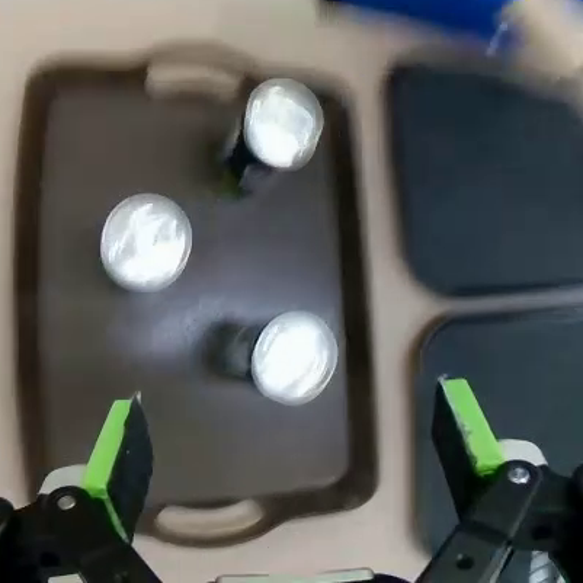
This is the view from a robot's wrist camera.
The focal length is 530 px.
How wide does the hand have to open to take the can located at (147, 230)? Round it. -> 0.05 m
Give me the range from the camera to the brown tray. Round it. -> 0.42 m
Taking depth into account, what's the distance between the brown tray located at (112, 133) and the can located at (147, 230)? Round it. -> 0.16 m
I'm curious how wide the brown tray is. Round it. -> 0.28 m
